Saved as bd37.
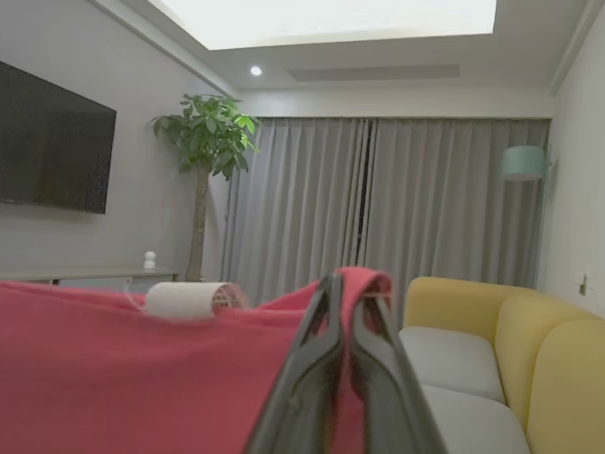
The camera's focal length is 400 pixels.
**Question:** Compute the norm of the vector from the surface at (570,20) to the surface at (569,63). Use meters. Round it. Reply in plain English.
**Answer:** The vector from the surface at (570,20) to the surface at (569,63) has a length of 0.4 meters.

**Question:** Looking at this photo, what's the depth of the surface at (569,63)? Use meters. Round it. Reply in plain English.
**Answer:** From where the picture was taken, the surface at (569,63) is about 2.6 meters away.

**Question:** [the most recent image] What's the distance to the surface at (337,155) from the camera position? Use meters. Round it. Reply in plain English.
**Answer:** Along the camera's viewing axis, the surface at (337,155) is 3.9 meters out.

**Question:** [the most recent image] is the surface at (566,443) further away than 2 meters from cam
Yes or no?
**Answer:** No.

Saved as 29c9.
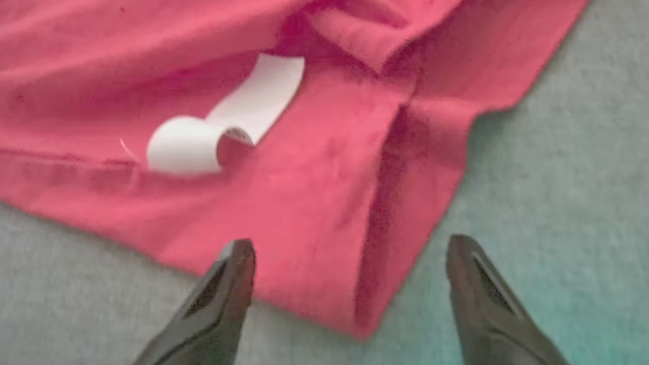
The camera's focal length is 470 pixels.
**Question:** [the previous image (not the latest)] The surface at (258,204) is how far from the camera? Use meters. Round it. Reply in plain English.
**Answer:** Measured from the camera, the surface at (258,204) is 4.1 meters away.

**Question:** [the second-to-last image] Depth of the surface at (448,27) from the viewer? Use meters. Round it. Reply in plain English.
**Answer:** Looking through the camera, the surface at (448,27) is about 2.7 meters away.

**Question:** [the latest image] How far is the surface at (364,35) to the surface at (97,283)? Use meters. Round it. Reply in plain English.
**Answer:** The distance of the surface at (364,35) from the surface at (97,283) is about 0.1 meters.

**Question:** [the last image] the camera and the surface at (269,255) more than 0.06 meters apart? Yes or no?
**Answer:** Yes.

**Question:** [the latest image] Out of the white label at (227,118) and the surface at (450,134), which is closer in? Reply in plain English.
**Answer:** Depth-wise, of the white label at (227,118) and the surface at (450,134), the nearer is the surface at (450,134).

